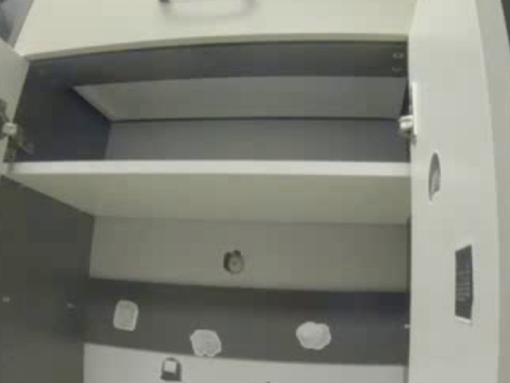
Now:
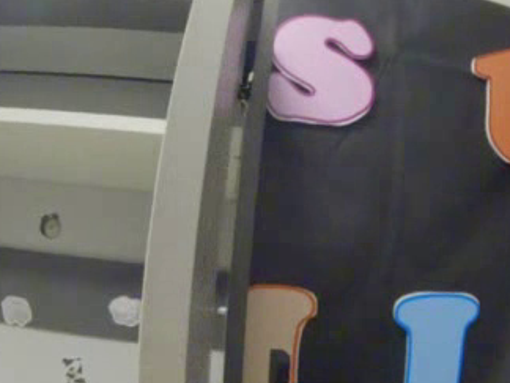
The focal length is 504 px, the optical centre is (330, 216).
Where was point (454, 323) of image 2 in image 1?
out of view
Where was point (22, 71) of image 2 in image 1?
[186, 118]
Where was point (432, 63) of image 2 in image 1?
out of view
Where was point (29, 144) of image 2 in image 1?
[224, 190]
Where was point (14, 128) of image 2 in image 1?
[214, 178]
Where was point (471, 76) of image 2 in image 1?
out of view
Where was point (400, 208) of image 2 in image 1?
out of view
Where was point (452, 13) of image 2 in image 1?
out of view
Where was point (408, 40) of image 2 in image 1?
out of view
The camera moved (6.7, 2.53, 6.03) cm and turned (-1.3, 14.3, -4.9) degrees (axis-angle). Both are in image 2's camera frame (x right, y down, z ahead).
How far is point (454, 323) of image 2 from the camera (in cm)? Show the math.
Match in image 1: out of view, so can't triangulate
Estimated depth ≈ 89.1 cm
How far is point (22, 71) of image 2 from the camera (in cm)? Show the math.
Match in image 1: (186, 118)
Lens distortion: too large to triangulate
Estimated depth ≈ 65.3 cm
